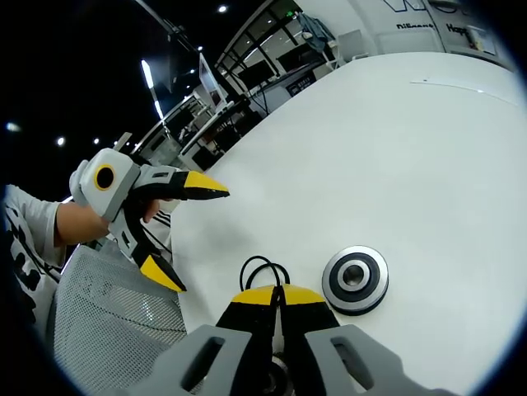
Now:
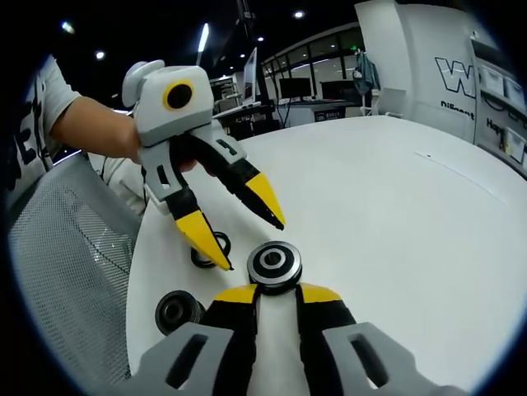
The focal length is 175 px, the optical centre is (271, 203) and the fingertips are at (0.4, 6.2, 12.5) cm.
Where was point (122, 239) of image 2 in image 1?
[165, 298]
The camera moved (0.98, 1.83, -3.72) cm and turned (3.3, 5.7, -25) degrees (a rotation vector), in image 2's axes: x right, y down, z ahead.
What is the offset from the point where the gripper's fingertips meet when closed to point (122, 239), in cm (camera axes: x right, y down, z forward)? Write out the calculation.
In image 1: (165, 298)
Lens distortion: too large to triangulate
Depth: about 19.7 cm
Right of the camera: about -23.4 cm
Down from the camera: about 5.6 cm
Offset = (right, down, depth) - fingertips = (-23.4, 5.6, 19.7) - (0.4, 6.2, 12.5) = (-23.8, -0.6, 7.2) cm
If I closed now, would that point be between the fingertips? no
